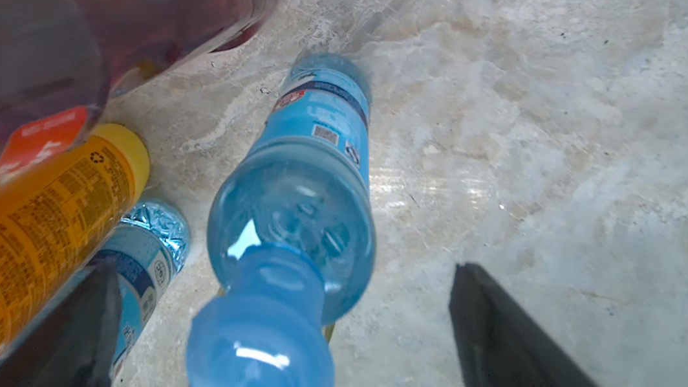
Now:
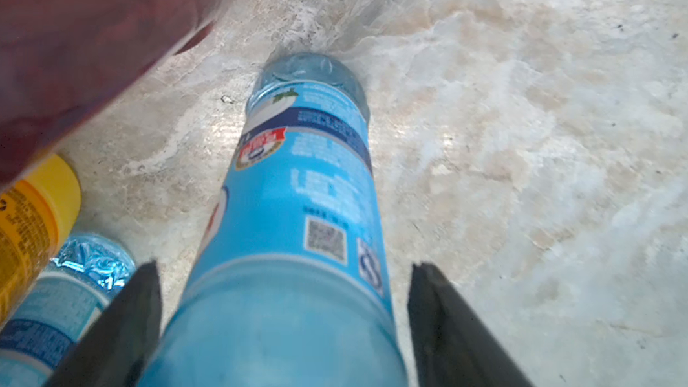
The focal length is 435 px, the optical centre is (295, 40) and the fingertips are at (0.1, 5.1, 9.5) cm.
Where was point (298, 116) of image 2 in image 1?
[315, 85]
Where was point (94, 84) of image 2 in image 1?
[198, 32]
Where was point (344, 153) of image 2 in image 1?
[346, 107]
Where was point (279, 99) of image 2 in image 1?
[302, 78]
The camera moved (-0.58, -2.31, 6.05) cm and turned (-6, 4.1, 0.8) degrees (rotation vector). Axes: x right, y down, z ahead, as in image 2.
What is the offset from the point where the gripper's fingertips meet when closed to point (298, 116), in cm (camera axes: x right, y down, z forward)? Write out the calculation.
In image 1: (315, 85)
Lens distortion: small
Without the rotation = (315, 85) rotated by (6, -4.1, -0.8) degrees = (284, 39)
Disparity in y = 39 - 116 = -77 px
Pixels from centre = 39 - 40 = -1 px
Depth = (focal length · move down - pixels from centre · move ahead) / disparity = (435 · (-2.31) - (-1) · 6.05) / (-77) = (-1004.85 - (-6.05)) / (-77) = -998.8 / (-77) = 13.0 cm
Right of the camera ≈ 0.1 cm
Down from the camera ≈ 2.1 cm
Offset = (right, down, depth) - fingertips = (0.1, 2.1, 13.0) - (0.1, 5.1, 9.5) = (0.0, -3.0, 3.5) cm
Between the fingers? no
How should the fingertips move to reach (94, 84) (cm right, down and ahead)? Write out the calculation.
In image 1: (198, 32)
Lens distortion: small
Without the rotation = (198, 32) rotated by (6, -4.1, -0.8) degrees = (163, -13)
Disparity in y = -13 - 84 = -97 px
Pixels from centre = -13 - 40 = -53 px
Depth = (focal length · move down - pixels from centre · move ahead) / disparity = (435 · (-2.31) - (-53) · 6.05) / (-97) = (-1004.85 - (-320.65)) / (-97) = -684.2 / (-97) = 7.1 cm
Right of the camera = (x - centre x) · depth / focal length = (94 - 295) · 7.1 / 435 = -3.3 cm
Down from the camera = (y - centre y) · depth / focal length = (84 - 40) · 7.1 / 435 = 0.7 cm
Offset = (right, down, depth) - fingertips = (-3.3, 0.7, 7.1) - (0.1, 5.1, 9.5) = (-3.4, -4.4, -2.4) cm
Between the fingers? no
